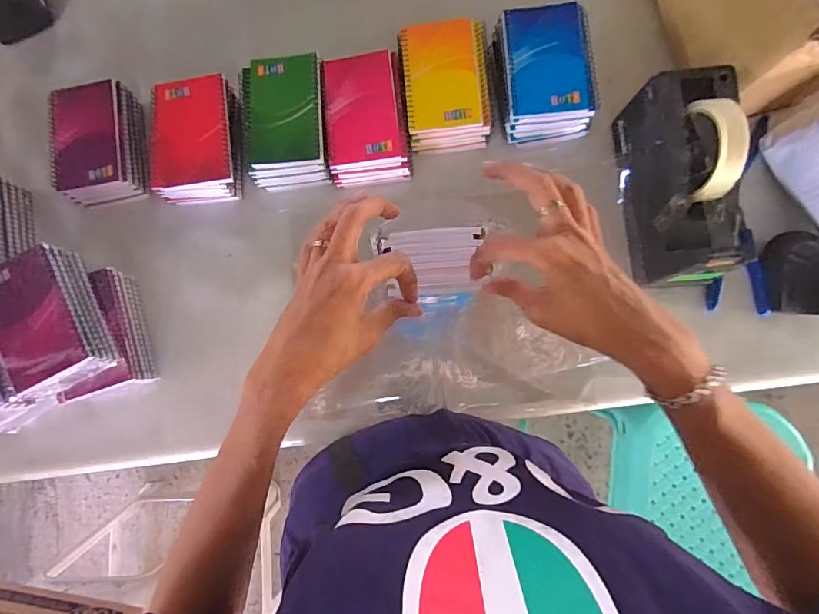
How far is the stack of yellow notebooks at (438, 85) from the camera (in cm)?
52.1
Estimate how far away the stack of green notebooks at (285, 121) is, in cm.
53.6
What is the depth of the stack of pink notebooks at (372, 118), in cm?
53.7
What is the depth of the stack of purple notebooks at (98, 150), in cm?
55.9
